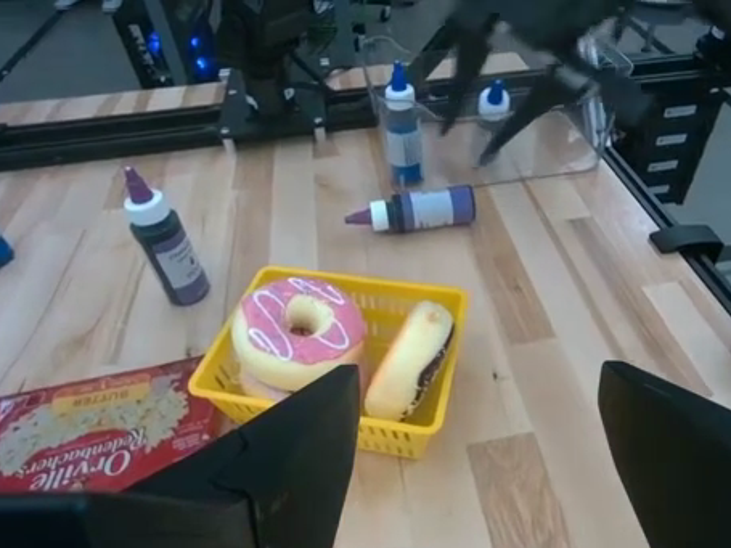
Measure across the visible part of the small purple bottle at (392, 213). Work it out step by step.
True size ≈ 12.7 cm
Opposite edges: (344, 220), (475, 203)
Size in pixels = √((475 - 344)² + (220 - 203)²) = 132 px
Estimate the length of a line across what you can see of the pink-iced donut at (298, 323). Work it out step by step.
True size ≈ 8.0 cm
Opposite edges: (238, 358), (354, 304)
Size in pixels = √((354 - 238)² + (358 - 304)²) = 128 px
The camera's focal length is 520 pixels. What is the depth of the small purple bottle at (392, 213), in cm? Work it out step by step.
Distance = focal length × true size / size in pixels = 520 × 12.7 / 132 = 50.0 cm
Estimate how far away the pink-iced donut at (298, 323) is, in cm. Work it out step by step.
Distance = focal length × true size / size in pixels = 520 × 8.0 / 128 = 32.5 cm
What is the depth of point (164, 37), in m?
1.754
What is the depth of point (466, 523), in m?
0.305
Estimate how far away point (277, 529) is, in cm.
6.4
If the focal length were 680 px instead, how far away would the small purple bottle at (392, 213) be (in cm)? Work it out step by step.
Distance = focal length × true size / size in pixels = 680 × 12.7 / 132 = 65.4 cm
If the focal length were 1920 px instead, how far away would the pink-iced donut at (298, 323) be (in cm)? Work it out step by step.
Distance = focal length × true size / size in pixels = 1920 × 8.0 / 128 = 120.0 cm
